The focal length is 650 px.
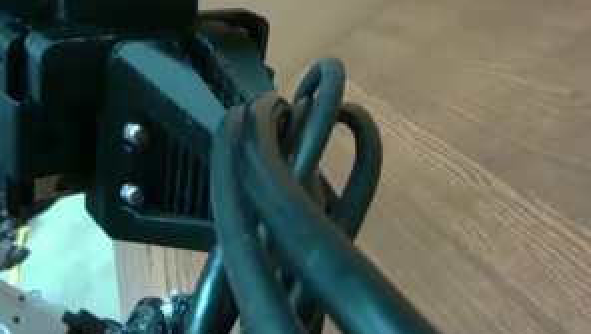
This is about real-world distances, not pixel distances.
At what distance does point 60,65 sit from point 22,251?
311.2cm

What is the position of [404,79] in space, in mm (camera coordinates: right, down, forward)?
(141, -117, 872)

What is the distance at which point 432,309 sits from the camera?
0.566 meters

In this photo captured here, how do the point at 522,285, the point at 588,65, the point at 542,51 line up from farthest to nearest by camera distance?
the point at 542,51
the point at 588,65
the point at 522,285

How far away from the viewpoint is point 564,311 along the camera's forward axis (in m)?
0.503

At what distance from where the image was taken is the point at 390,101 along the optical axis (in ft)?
2.789

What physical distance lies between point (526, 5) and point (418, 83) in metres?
0.169

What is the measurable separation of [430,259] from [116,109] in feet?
1.515

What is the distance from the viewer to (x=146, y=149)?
7.62 inches

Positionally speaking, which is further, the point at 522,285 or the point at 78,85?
the point at 522,285

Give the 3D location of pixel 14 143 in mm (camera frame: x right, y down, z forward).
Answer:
(-88, -7, 195)

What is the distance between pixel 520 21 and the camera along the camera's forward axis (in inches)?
32.51

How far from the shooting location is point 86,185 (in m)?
0.219

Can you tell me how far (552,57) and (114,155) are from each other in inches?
25.41

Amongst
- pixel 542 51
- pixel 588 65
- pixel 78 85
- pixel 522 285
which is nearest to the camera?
pixel 78 85

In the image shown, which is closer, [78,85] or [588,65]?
[78,85]

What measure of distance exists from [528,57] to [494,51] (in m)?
0.053

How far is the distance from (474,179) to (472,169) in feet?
0.050

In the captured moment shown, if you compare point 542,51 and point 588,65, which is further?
point 542,51

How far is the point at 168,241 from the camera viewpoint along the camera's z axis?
19.8 centimetres

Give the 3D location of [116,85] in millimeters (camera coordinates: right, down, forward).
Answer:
(-53, -24, 188)

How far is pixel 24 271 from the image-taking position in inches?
109.58

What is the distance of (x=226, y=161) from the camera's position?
0.342ft
